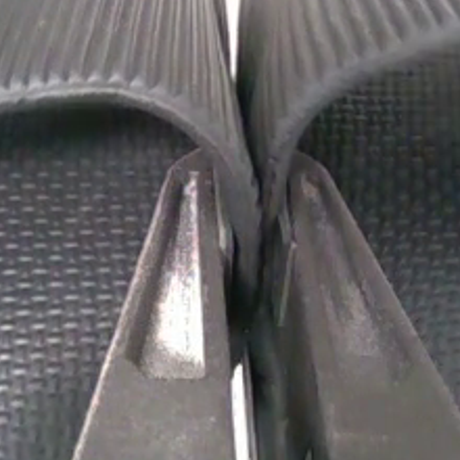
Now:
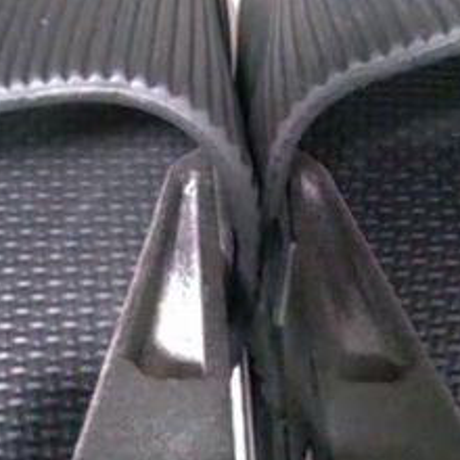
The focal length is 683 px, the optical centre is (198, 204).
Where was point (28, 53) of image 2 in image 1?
moved
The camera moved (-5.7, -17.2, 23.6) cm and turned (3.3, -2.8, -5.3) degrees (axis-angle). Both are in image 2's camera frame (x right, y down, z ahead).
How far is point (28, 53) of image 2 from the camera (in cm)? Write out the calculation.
Match in image 1: it moved, so can't triangulate
Estimated depth ≈ 9.2 cm
